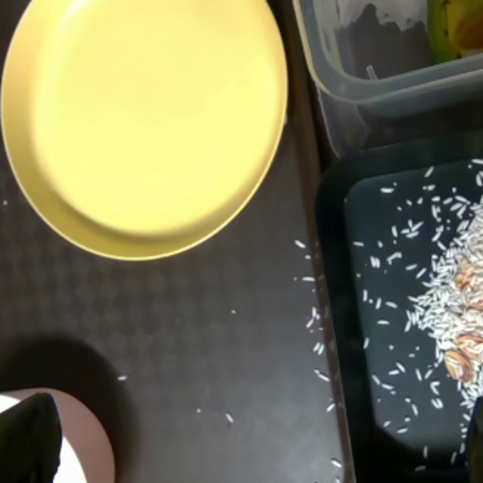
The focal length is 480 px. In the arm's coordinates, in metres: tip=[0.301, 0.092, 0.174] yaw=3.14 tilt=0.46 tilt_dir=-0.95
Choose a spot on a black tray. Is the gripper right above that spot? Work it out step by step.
Black tray: at (382, 295)
Spot straight below the gripper: (349, 308)
Offset right in the image ≈ 0.018 m
Offset up in the image ≈ 0.008 m
Image right, in the arm's axes = (cos(yaw), sin(yaw)) = (cos(3.14), sin(3.14)) = (-1.000, 0.002)
Image up, in the arm's axes = (-sin(yaw), cos(yaw)) = (-0.002, -1.000)
Move = offset right × image right + offset up × image up = 0.018 × (-1.000, 0.002) + 0.008 × (-0.002, -1.000) = (-0.018, -0.008) m
Goal = tip + move = (0.301, 0.092) + (-0.018, -0.008) = (0.283, 0.084) m
Distance to move = √((-0.018)² + (-0.008)²) = 0.01970 m
Lined up (within 0.02 m)? 0.01970 < 0.02, so yes
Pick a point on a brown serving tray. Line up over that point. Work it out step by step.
Brown serving tray: at (203, 354)
Spot straight below the gripper: (349, 308)
Offset right in the image ≈ -0.088 m
Offset up in the image ≈ -0.033 m
Image right, in the arm's axes = (cos(yaw), sin(yaw)) = (cos(3.14), sin(3.14)) = (-1.000, 0.002)
Image up, in the arm's axes = (-sin(yaw), cos(yaw)) = (-0.002, -1.000)
Move = offset right × image right + offset up × image up = -0.088 × (-1.000, 0.002) + (-0.033) × (-0.002, -1.000) = (0.088, 0.033) m
Goal = tip + move = (0.301, 0.092) + (0.088, 0.033) = (0.389, 0.125) m
Distance to move = √(0.088² + 0.033²) = 0.094 m
Lined up already (within 0.02 m)? 0.094 ≥ 0.02, so no
